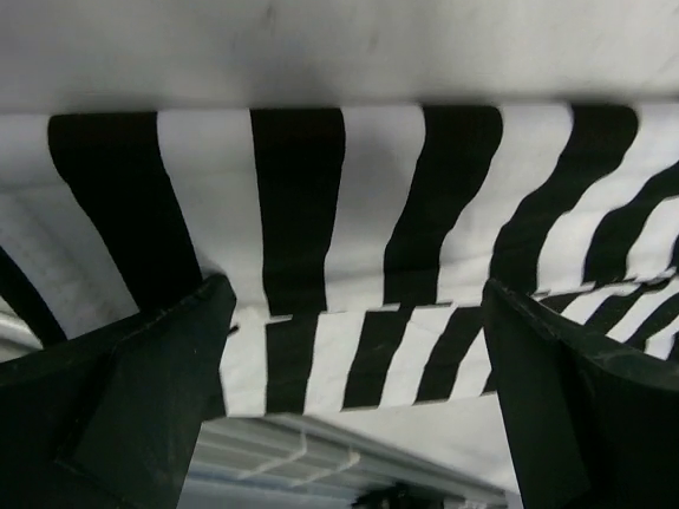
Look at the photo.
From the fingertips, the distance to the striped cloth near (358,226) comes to 2 cm.
